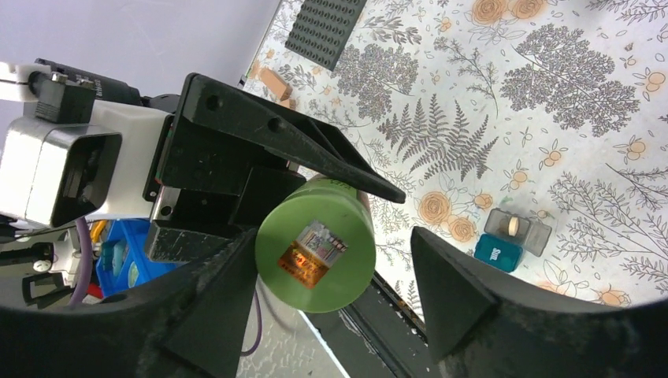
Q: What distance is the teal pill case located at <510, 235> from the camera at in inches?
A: 12.9 inches.
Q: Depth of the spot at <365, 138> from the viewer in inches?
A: 18.8 inches.
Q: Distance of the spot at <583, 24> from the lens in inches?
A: 12.8 inches.
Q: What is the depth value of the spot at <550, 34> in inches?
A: 13.5 inches.
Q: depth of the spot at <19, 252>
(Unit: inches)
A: 44.7 inches.
